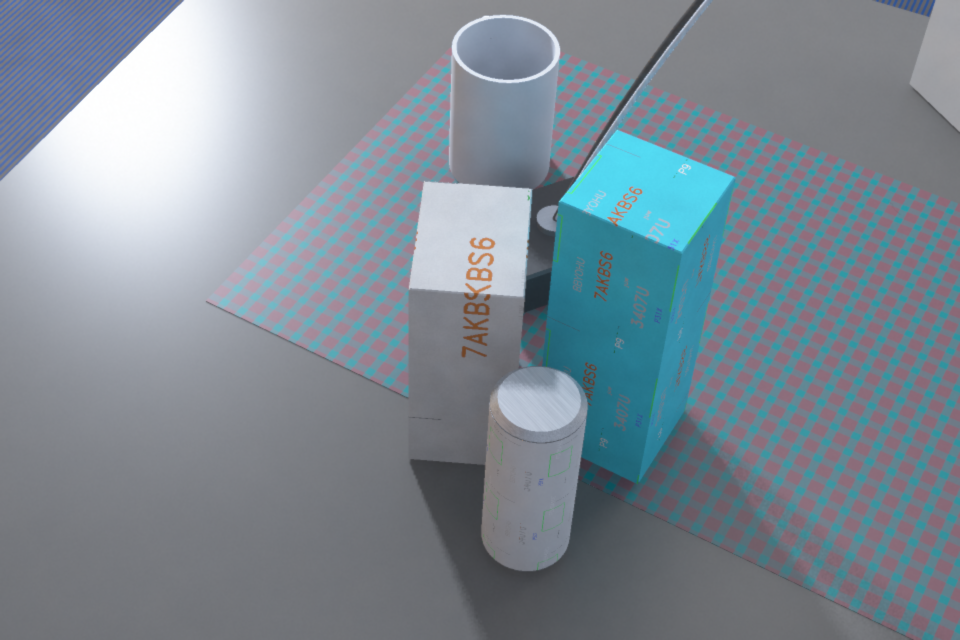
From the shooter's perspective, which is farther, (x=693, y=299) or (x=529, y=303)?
(x=529, y=303)

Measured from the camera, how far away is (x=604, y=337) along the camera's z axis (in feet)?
2.867

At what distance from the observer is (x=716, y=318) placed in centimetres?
104.6

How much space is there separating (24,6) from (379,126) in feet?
5.309

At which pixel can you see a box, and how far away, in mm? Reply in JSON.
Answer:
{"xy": [634, 293], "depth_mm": 836}

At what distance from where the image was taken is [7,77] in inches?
96.58

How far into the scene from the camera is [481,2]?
127.7 centimetres

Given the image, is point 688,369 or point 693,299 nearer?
point 693,299

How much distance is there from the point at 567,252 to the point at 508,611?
0.214 m

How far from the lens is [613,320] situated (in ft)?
2.822

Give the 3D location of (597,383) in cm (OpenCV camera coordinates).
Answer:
(7.0, 3.8, 90.5)

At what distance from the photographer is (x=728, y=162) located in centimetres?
115.3

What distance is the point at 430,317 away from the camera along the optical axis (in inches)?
33.71

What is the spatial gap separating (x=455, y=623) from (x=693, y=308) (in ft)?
0.748

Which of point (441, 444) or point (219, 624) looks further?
point (441, 444)

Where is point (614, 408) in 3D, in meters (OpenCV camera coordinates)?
(0.080, 0.053, 0.912)

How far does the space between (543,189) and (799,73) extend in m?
0.285

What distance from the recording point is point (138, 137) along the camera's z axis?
1.150 m
